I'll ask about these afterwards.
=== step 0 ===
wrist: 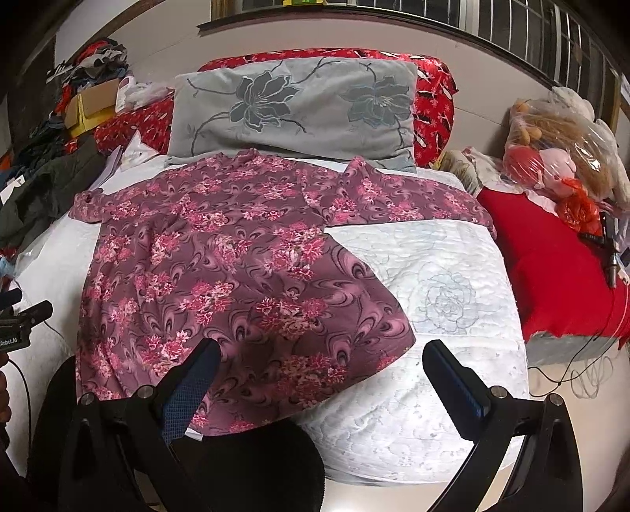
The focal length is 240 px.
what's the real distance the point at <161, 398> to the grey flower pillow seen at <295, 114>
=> 54.6 centimetres
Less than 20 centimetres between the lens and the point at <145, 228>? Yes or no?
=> No
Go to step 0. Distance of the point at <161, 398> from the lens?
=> 6.1 centimetres
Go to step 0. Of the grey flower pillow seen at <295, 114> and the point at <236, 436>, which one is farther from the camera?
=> The grey flower pillow seen at <295, 114>
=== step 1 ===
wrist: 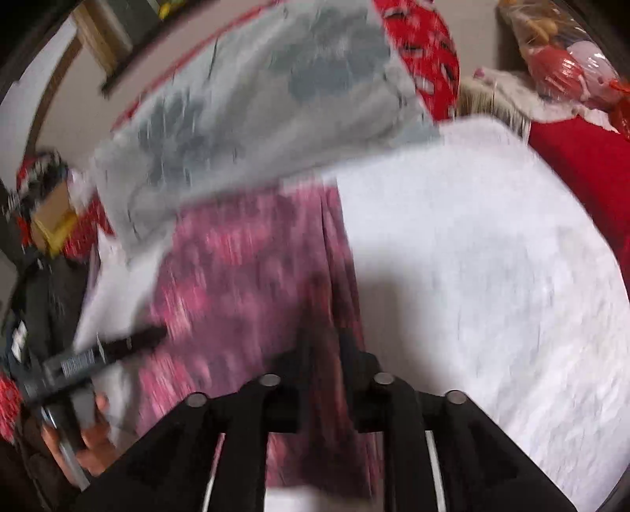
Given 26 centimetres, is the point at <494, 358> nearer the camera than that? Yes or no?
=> Yes
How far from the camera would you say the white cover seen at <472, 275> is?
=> 16.1 centimetres
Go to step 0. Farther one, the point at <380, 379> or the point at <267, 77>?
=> The point at <267, 77>
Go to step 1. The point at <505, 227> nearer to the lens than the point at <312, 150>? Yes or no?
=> Yes
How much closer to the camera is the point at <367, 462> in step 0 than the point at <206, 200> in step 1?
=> 14.7 centimetres
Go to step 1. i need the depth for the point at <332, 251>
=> 21.1 centimetres
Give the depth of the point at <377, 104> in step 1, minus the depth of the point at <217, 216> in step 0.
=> -8.1 centimetres
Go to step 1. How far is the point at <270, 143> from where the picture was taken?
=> 28.3 centimetres
